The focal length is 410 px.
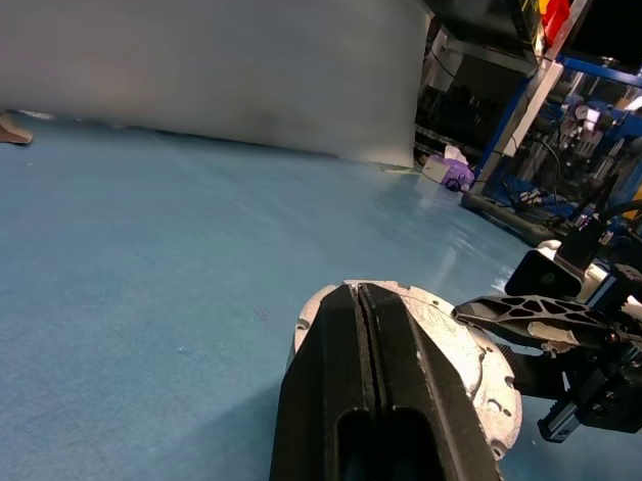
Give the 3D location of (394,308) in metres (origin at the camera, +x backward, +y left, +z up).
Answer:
(-0.081, -0.015, -0.014)

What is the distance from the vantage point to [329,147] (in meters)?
0.83

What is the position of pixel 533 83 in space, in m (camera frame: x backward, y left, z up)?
(-0.986, -0.524, 0.390)

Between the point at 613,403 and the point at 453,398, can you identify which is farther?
the point at 613,403

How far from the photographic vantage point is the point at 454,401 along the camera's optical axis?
0.212 feet

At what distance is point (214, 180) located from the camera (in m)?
0.43

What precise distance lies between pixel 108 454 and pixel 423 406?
13.0cm

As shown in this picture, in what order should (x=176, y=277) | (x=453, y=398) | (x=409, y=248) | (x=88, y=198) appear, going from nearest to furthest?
(x=453, y=398) < (x=176, y=277) < (x=88, y=198) < (x=409, y=248)

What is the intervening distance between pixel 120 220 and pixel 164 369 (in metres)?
0.14

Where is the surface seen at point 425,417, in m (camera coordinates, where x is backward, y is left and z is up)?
(-0.060, -0.016, -0.027)

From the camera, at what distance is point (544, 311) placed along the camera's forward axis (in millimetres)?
188

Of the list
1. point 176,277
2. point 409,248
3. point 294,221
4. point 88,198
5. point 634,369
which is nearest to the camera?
point 634,369

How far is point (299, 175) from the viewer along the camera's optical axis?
23.00 inches

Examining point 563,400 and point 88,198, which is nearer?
point 563,400

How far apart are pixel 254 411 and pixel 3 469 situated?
0.09 meters

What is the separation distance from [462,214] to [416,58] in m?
0.37

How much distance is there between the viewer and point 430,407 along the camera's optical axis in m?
0.06

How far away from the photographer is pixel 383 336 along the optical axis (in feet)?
0.24

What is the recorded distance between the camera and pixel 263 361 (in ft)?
0.69

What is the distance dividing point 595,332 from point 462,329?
8.0 centimetres

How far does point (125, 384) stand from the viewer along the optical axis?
0.547 ft

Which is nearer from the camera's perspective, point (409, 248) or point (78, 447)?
point (78, 447)

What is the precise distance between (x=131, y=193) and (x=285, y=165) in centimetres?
30.3
